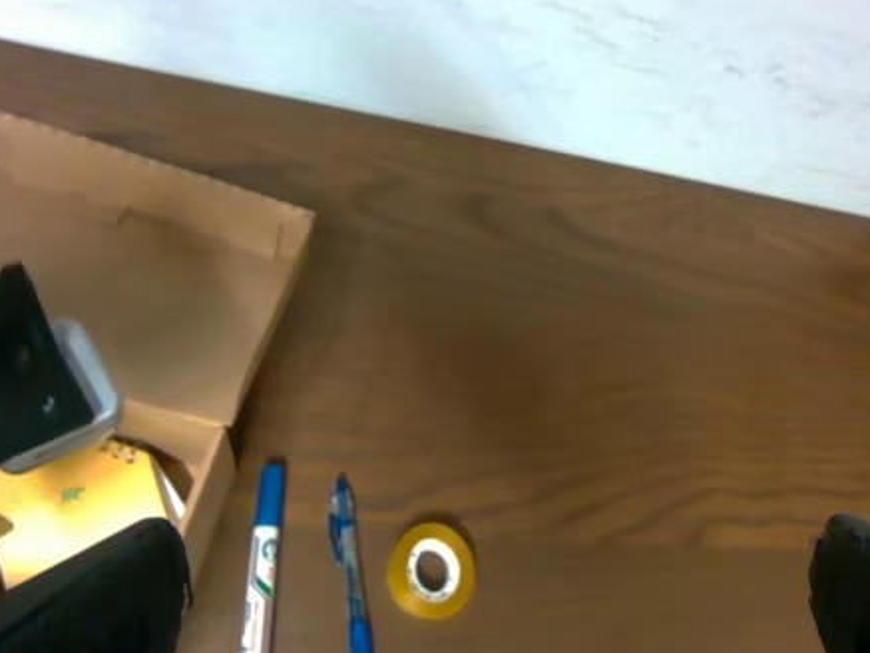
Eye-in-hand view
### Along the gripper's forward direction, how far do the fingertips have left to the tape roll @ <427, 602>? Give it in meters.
0.221 m

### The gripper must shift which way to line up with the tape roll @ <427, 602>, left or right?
Left

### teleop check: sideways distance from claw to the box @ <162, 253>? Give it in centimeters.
Left by 21.9 cm

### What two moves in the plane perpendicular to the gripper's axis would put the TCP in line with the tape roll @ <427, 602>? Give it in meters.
Left by 0.043 m; down by 0.245 m

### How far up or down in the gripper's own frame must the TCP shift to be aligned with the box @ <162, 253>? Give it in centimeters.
Down by 5.6 cm

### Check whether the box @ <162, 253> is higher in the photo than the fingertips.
Yes

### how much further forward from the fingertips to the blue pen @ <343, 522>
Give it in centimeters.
25.3 cm

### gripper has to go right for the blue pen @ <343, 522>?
No

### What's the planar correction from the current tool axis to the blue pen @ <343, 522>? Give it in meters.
Left by 0.098 m; down by 0.210 m

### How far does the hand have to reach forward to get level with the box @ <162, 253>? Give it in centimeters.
33.0 cm

